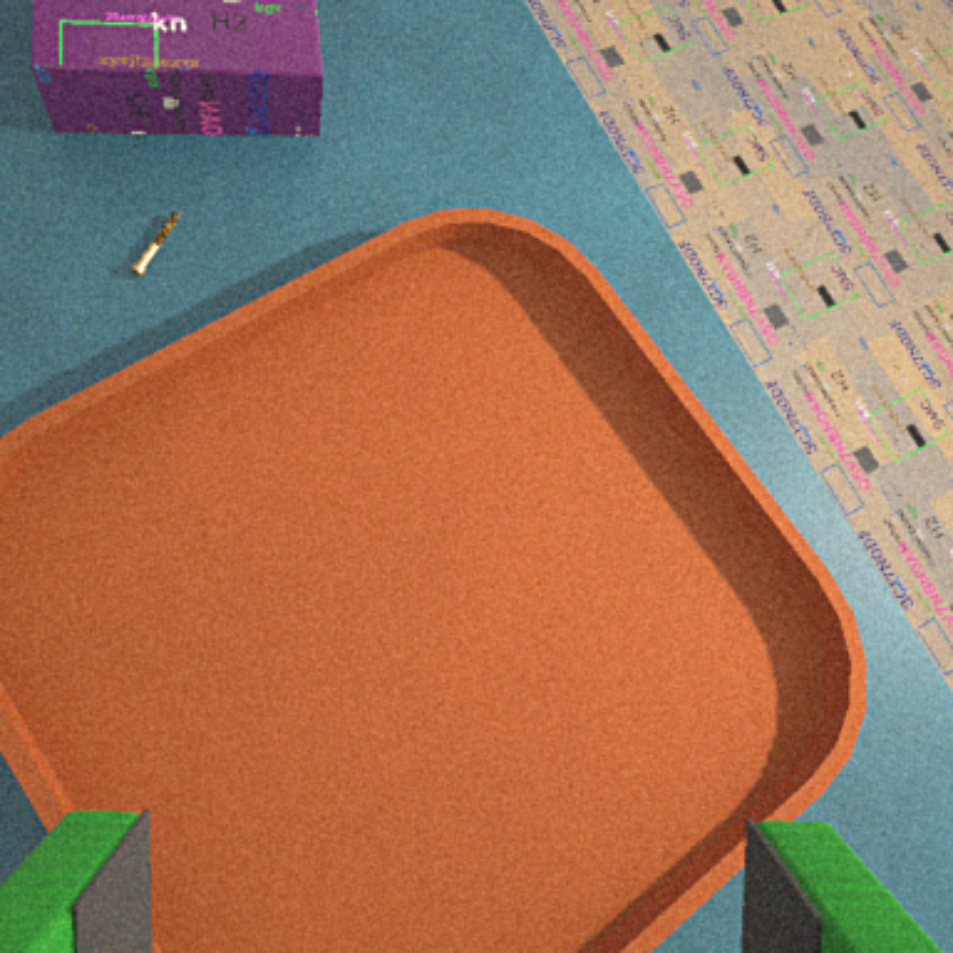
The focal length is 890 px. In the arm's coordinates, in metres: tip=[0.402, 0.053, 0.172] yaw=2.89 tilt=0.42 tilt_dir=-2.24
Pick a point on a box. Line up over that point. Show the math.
Box: at (179, 65)
Where the gripper would land: (348, 809)
Gap right in the image: about -0.066 m
Gap up in the image: about 0.225 m
Image right, in the arm's axes = (cos(yaw), sin(yaw)) = (cos(2.89), sin(2.89)) = (-0.969, 0.249)
Image up, in the arm's axes = (-sin(yaw), cos(yaw)) = (-0.249, -0.969)
Move = gap right * image right + gap up * image up = -0.066 * (-0.969, 0.249) + 0.225 * (-0.249, -0.969) = (0.008, -0.234) m
Goal = tip + move = (0.402, 0.053) + (0.008, -0.234) = (0.410, -0.181) m
Length of the move = sqrt(0.008^2 + (-0.234)^2) = 0.234 m
Already lined up (within 0.02 m)? 0.234 >= 0.02, so no
